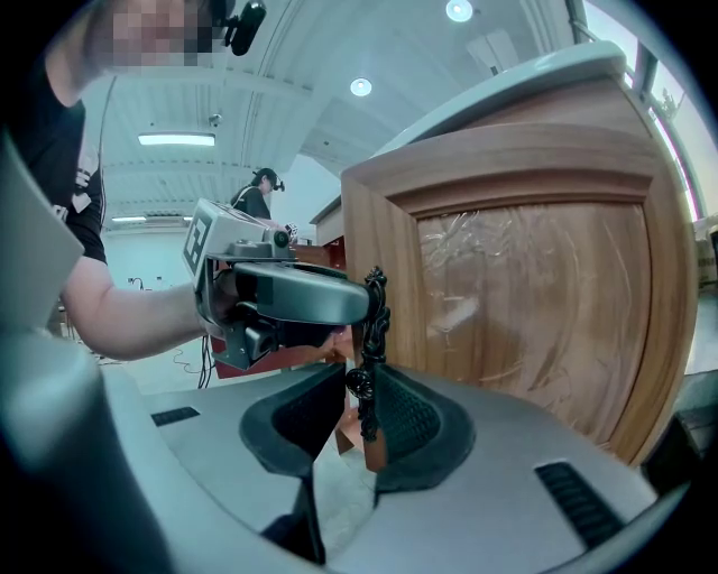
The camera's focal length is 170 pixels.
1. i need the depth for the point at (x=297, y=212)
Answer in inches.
130.8 in.
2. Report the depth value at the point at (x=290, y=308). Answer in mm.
109 mm.
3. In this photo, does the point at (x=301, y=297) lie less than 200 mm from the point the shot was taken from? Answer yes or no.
Yes.
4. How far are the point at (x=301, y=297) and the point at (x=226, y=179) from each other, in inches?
178.7 in.
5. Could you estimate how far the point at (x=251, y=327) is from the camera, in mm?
131 mm.
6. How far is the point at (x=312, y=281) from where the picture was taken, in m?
0.103 m.
